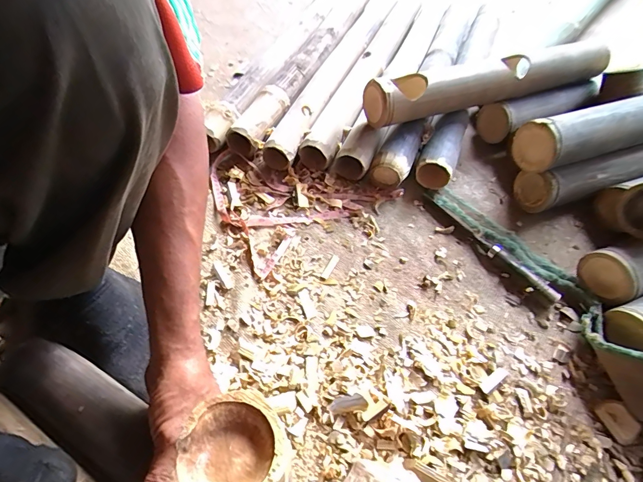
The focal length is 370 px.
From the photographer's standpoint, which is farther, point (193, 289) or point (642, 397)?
point (642, 397)

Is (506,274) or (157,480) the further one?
(506,274)

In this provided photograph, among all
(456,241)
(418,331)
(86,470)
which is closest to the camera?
(86,470)

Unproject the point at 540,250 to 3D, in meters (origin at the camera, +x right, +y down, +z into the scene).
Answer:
(0.343, 0.015, 0.581)

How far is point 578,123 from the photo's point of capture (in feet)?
1.744

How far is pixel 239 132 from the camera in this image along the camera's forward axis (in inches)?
23.57

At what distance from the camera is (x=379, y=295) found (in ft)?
1.711

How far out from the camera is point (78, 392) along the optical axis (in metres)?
0.361

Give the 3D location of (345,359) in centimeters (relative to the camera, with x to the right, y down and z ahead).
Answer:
(3.0, 14.7, 46.1)

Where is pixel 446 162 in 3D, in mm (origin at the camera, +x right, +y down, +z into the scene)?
(197, -124, 586)

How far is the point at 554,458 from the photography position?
42.1 centimetres

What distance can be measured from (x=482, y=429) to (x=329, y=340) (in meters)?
0.201

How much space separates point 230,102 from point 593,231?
644mm

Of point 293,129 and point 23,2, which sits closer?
point 23,2

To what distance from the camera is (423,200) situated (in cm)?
60.8

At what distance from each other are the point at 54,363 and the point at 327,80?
0.609m

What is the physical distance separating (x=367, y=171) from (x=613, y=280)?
37.6 centimetres

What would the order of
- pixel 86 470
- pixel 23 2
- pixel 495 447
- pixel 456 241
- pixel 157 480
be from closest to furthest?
pixel 23 2 → pixel 157 480 → pixel 86 470 → pixel 495 447 → pixel 456 241

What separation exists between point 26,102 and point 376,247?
1.534ft

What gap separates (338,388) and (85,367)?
10.86 inches

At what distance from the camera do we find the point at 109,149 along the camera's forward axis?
0.175 meters

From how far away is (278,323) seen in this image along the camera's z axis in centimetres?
48.5

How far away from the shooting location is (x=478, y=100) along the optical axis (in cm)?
62.5
